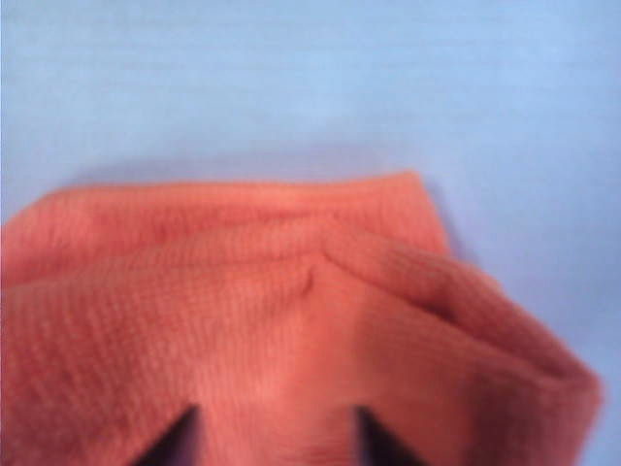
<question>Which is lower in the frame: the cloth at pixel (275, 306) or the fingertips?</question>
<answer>the fingertips</answer>
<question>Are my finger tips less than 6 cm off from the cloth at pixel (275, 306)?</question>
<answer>yep</answer>
